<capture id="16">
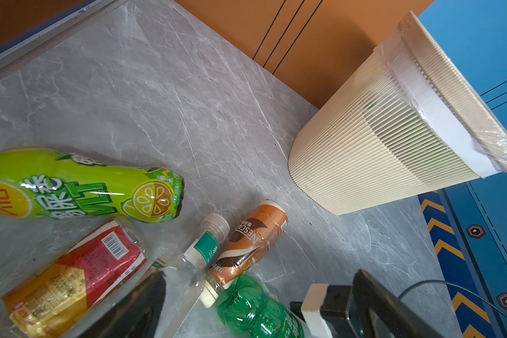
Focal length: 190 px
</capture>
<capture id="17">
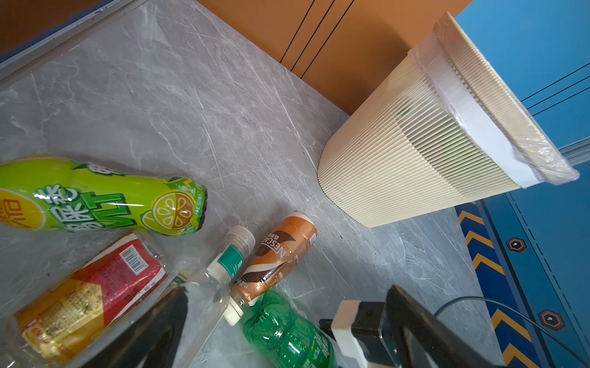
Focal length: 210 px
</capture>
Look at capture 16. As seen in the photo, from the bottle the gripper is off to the right.
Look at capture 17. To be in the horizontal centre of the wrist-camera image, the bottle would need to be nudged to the right.
